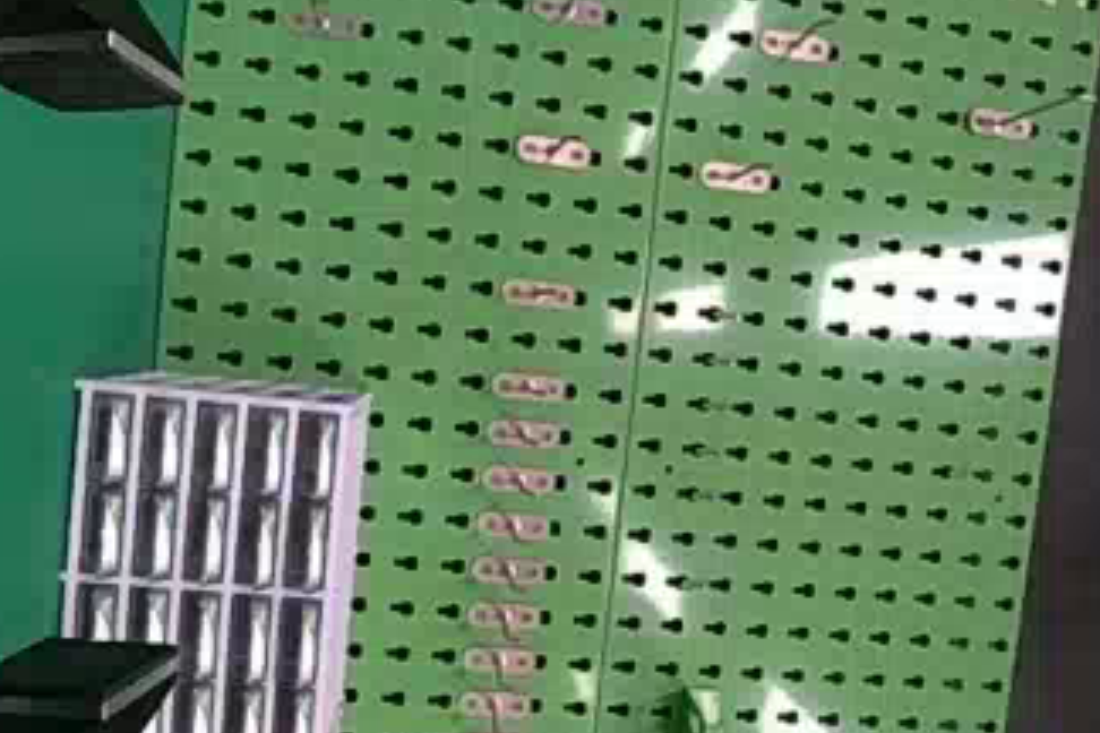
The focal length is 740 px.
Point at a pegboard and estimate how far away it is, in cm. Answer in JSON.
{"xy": [785, 341], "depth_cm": 80.7}
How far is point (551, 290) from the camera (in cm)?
77.8
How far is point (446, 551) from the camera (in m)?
0.782
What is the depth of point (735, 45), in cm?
78.5
